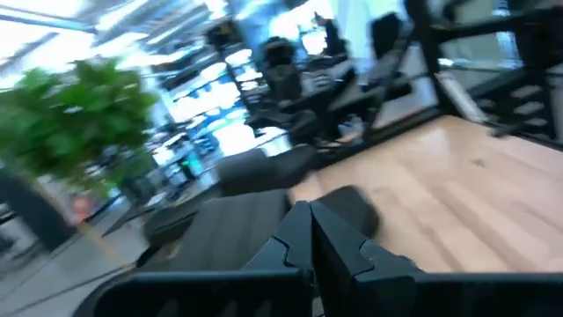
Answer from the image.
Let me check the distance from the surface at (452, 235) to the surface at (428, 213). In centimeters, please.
6.4
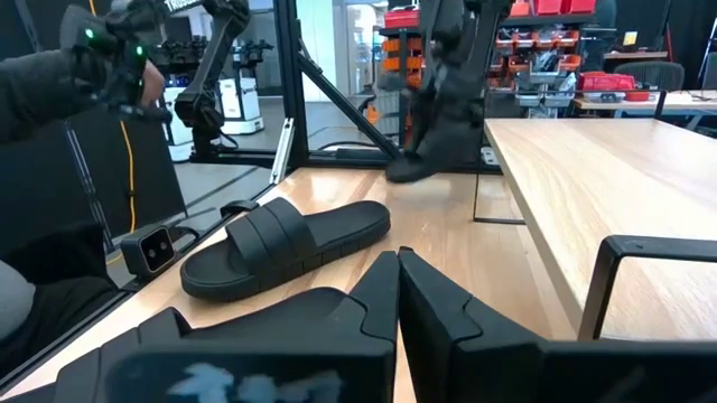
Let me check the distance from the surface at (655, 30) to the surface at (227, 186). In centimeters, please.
390.5
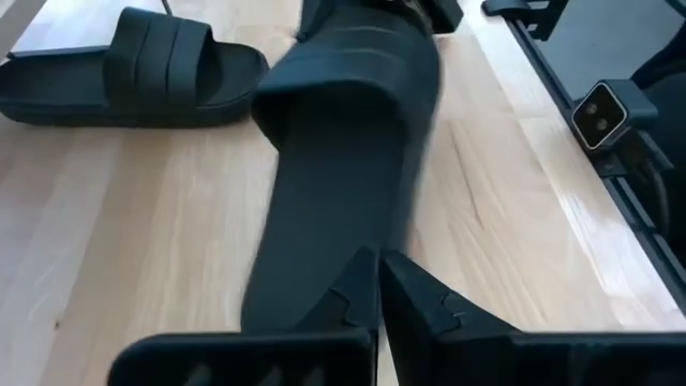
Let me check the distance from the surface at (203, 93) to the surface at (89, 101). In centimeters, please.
10.8
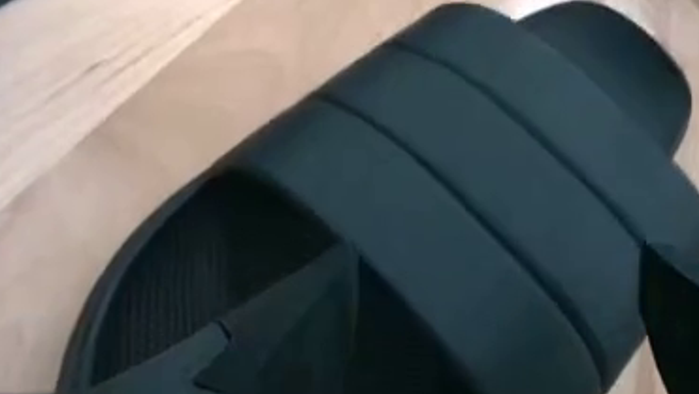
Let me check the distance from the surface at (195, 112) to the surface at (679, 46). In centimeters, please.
27.4
